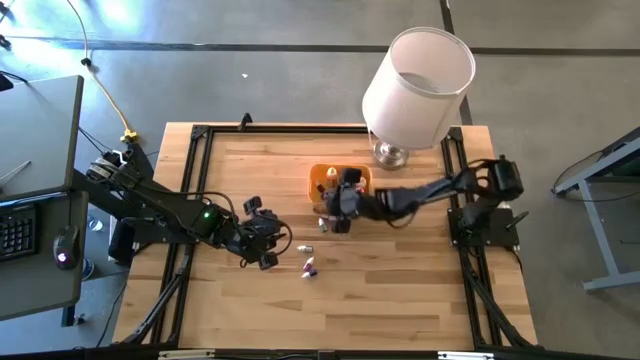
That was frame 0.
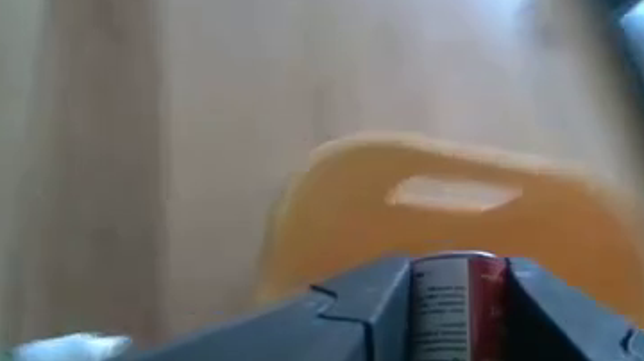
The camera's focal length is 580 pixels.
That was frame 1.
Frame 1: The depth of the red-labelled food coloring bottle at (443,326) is 8.9 centimetres.
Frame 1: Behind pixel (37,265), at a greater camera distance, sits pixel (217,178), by 4.0 centimetres.
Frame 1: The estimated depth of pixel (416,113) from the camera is 29.4 centimetres.
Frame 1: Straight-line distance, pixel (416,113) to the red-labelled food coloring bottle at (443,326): 21.5 centimetres.
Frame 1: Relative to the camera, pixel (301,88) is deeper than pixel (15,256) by 8.2 centimetres.
